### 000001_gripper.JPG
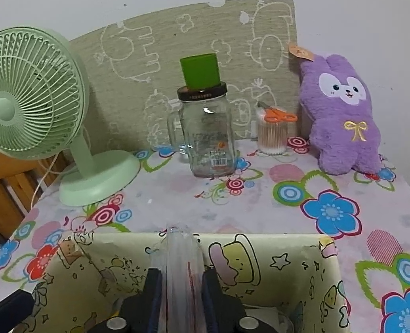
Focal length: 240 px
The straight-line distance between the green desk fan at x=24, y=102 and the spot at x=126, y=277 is 253 millimeters.
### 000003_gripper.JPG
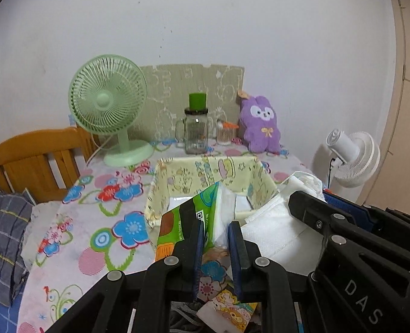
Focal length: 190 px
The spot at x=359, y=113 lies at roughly 753 millimeters from the camera.
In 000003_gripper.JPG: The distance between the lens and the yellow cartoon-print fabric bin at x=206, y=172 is 358 millimeters.
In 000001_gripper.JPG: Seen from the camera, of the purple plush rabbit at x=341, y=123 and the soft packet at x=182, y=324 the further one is the purple plush rabbit.
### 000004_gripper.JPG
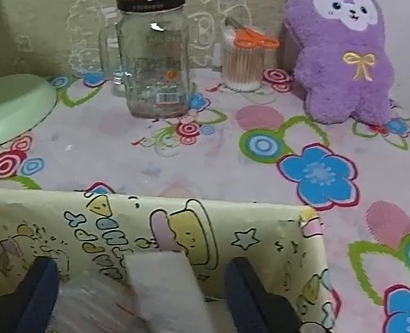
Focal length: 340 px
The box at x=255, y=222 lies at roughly 160 millimeters from the camera.
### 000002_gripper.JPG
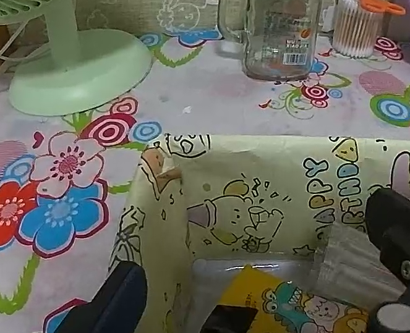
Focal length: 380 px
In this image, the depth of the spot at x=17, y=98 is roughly 380 millimeters.
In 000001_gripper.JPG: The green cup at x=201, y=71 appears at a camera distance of 320 millimeters.
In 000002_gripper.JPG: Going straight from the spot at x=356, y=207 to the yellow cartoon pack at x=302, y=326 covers 72 millimeters.
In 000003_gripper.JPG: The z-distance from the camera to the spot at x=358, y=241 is 58 millimeters.
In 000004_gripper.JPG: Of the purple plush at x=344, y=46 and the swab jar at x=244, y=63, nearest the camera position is the purple plush.
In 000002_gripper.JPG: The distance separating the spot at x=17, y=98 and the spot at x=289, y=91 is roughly 295 millimeters.
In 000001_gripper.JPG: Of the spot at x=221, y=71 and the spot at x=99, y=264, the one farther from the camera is the spot at x=221, y=71.
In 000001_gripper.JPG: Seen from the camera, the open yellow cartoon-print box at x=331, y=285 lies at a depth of 108 millimeters.
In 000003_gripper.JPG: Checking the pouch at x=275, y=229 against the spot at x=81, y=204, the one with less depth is the pouch at x=275, y=229.
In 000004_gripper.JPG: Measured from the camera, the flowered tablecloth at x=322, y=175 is 322 millimeters away.
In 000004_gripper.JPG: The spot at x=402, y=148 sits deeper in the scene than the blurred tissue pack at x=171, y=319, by 227 millimeters.
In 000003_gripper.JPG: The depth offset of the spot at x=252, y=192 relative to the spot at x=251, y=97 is -284 millimeters.
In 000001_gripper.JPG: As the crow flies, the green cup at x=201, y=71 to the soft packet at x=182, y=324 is 305 millimeters.
